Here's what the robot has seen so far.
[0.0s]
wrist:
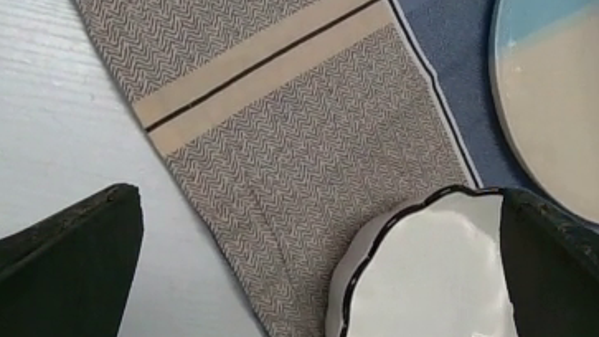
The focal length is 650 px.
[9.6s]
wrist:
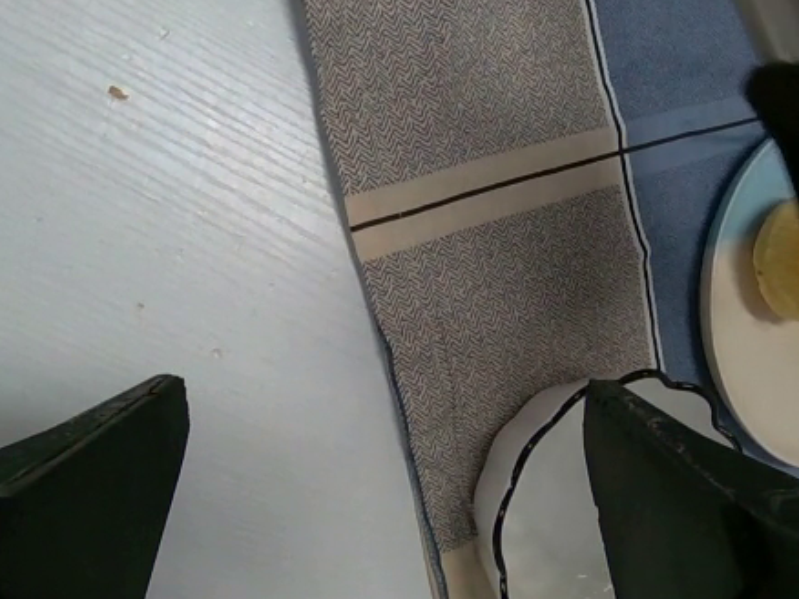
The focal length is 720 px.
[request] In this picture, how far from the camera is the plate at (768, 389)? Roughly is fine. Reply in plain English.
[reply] Looks like 403 mm.
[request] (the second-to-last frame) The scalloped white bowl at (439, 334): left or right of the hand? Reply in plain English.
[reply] The answer is right.
